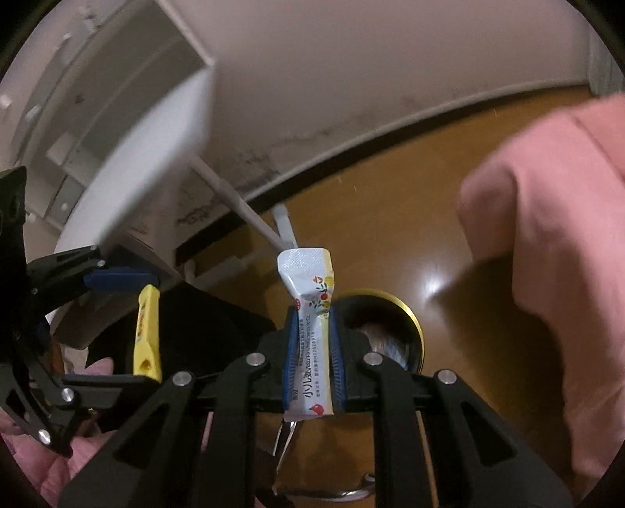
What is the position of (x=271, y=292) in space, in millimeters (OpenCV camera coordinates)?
(-145, 121, 826)

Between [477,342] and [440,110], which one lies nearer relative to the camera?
[477,342]

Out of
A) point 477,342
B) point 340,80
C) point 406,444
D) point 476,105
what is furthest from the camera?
point 476,105

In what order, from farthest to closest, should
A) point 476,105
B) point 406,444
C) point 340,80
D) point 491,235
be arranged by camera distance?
point 476,105
point 340,80
point 491,235
point 406,444

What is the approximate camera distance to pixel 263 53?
0.49m

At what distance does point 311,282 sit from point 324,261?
0.02 m

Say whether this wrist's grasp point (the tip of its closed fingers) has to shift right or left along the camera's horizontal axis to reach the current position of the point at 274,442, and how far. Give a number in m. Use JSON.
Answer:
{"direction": "left", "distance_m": 0.108}

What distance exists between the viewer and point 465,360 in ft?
1.62

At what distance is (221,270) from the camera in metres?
0.82

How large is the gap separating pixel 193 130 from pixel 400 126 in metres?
0.93

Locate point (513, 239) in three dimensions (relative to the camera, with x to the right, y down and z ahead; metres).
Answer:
(0.335, -0.030, 0.297)

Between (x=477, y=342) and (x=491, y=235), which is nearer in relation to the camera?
(x=491, y=235)

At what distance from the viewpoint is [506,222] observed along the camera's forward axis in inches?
11.29

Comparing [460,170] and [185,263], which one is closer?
[460,170]

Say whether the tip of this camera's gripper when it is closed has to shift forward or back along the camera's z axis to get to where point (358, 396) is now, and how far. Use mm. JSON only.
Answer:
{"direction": "back", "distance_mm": 66}

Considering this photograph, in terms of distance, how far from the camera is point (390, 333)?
54.3 centimetres

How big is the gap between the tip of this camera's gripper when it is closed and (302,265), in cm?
4.0

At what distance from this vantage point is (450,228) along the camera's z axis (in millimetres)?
676

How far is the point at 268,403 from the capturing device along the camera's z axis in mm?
63

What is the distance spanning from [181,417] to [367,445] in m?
0.69

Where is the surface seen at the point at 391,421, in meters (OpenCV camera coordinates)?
(0.020, 0.043, 0.049)

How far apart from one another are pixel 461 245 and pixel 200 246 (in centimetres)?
109.2

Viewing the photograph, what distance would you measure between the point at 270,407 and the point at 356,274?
0.69 metres

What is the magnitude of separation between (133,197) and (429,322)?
2.211 feet

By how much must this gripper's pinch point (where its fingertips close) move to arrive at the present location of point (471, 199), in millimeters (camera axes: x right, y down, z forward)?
(262, -131, 199)

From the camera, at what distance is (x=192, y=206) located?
0.88 m

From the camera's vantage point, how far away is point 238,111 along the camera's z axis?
64.0 cm
